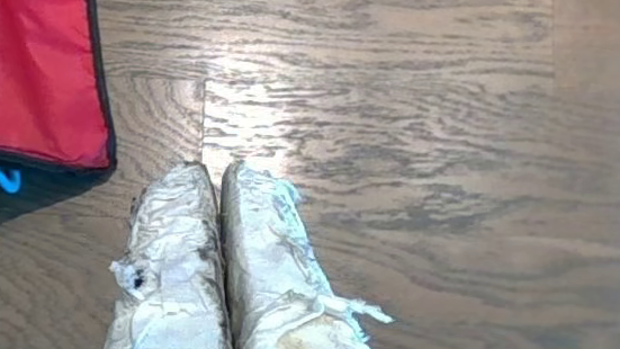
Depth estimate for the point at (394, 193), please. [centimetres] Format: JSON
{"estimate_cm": 64.3}
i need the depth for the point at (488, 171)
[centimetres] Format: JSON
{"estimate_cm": 66.3}
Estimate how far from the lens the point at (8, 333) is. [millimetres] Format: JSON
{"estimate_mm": 554}
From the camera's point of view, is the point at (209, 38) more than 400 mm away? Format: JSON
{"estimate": true}
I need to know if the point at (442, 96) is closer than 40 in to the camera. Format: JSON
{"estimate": true}
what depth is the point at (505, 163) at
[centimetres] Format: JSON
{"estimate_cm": 66.8}
